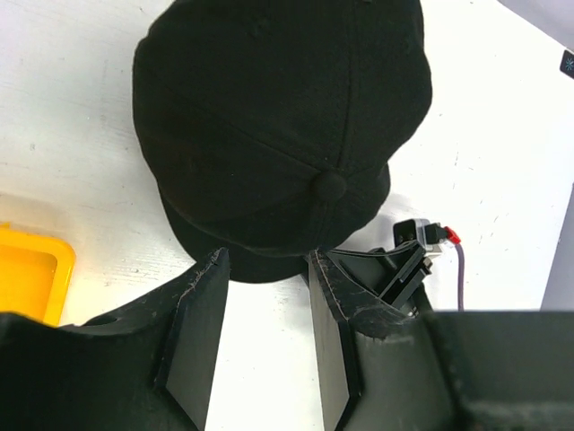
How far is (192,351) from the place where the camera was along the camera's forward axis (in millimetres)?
88

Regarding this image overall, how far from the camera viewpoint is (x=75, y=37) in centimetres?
32.1

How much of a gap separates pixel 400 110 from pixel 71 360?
0.172 m

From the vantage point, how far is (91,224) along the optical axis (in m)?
0.346

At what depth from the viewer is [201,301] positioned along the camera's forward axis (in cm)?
9.6

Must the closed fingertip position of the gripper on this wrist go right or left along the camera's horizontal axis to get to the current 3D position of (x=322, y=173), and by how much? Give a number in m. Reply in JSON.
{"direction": "right", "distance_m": 0.026}

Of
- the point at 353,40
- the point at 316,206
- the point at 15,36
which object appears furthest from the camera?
the point at 15,36

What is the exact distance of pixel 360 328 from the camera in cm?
6.7

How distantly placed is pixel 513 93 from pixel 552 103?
3.69 inches

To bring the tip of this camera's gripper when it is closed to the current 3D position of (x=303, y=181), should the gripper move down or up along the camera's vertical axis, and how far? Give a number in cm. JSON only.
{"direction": "up", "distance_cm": 3.5}

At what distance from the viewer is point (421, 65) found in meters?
0.171

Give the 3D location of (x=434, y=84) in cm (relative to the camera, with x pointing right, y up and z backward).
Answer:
(20.9, 18.1, -47.2)

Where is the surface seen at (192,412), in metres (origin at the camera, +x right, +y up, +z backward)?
(-0.022, -0.049, -0.088)

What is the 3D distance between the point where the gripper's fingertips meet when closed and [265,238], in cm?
5.2

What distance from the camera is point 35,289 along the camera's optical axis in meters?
0.333

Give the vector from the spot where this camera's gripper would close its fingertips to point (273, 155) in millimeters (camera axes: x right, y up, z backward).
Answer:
(2, 47, -21)

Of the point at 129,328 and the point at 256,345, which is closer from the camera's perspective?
the point at 129,328

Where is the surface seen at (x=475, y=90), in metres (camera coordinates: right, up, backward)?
(0.281, 0.184, -0.500)

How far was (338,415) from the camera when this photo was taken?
0.076m

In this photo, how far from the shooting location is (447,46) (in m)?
0.473

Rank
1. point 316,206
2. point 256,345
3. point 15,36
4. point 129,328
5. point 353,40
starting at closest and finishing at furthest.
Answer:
1. point 129,328
2. point 353,40
3. point 316,206
4. point 15,36
5. point 256,345

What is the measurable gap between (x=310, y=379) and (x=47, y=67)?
0.452m

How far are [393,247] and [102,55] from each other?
0.406 metres

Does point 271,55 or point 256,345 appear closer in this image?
point 271,55

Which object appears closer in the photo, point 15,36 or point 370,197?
point 370,197

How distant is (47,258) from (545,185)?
716 millimetres
